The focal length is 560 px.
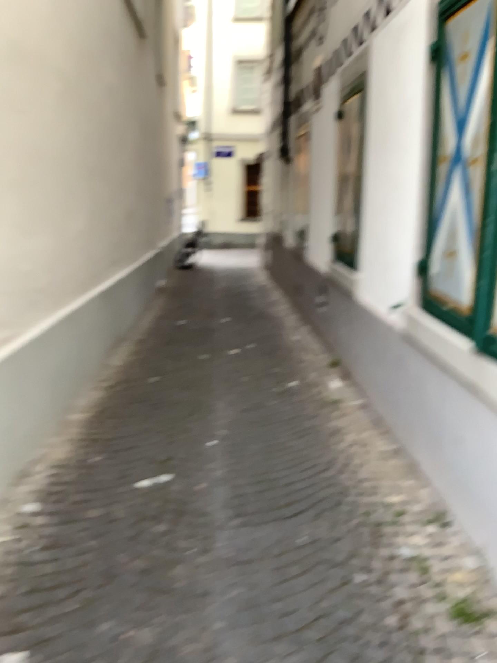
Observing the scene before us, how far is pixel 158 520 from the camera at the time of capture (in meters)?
2.62

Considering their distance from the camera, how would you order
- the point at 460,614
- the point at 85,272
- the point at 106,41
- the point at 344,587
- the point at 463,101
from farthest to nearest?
the point at 106,41 > the point at 85,272 > the point at 463,101 > the point at 344,587 > the point at 460,614

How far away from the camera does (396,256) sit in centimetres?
332

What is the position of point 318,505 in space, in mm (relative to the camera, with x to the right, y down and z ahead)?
(341, 870, 2775)

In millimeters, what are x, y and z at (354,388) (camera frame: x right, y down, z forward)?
(840, 471, 4473)

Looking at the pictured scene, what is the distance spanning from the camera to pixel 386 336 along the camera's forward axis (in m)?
3.50

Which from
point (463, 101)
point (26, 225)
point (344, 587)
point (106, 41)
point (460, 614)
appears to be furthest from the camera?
point (106, 41)

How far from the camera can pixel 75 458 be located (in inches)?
125

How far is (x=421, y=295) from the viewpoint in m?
2.88

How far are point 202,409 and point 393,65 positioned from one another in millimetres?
2595

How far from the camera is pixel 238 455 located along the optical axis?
10.9 feet

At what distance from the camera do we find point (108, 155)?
497 centimetres

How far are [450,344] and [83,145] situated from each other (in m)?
3.04

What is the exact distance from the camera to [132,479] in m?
2.99

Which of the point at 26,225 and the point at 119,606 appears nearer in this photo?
the point at 119,606

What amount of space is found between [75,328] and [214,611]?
244 centimetres

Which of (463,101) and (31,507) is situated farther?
(31,507)

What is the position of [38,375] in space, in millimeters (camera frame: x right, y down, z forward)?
(-1213, 264, 3219)

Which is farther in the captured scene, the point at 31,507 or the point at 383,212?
the point at 383,212

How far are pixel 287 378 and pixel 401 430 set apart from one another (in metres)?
1.63

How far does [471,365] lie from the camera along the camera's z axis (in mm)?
2295

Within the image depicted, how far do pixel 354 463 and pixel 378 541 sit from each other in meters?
0.77

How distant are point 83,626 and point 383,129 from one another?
3221 millimetres
